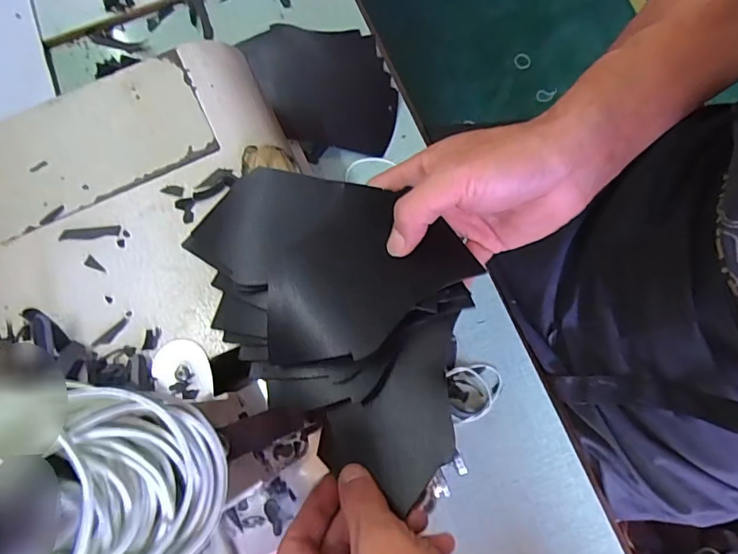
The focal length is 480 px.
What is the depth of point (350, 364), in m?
0.28
